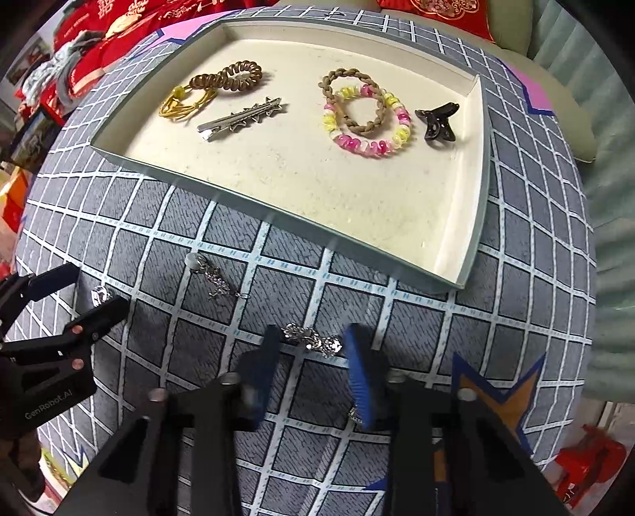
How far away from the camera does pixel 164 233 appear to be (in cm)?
13.0

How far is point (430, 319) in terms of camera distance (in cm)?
11.8

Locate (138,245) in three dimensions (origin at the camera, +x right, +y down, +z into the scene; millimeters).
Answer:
(-113, -17, 130)

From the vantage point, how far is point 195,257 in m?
0.127

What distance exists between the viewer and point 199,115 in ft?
0.469

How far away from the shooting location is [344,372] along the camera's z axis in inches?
4.52

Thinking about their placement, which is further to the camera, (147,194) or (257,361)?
(147,194)

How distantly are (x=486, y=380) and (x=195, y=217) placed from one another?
198 mm

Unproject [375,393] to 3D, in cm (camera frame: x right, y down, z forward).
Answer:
(2.1, 4.0, 7.2)

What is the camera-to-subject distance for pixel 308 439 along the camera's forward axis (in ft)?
0.356

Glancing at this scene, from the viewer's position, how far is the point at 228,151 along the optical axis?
0.443 ft

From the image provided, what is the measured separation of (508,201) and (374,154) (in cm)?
10.6

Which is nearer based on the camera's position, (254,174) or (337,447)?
(337,447)

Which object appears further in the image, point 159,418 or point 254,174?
point 254,174

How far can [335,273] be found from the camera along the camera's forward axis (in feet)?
0.405

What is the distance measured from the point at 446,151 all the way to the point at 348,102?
7.6 cm

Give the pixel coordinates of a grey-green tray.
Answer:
(472, 246)

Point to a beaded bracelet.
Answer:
(367,119)

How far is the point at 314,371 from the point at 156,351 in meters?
0.093

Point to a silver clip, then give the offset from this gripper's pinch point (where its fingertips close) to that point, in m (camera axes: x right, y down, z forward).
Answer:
(242, 117), offset (-0.048, -0.141, 0.009)
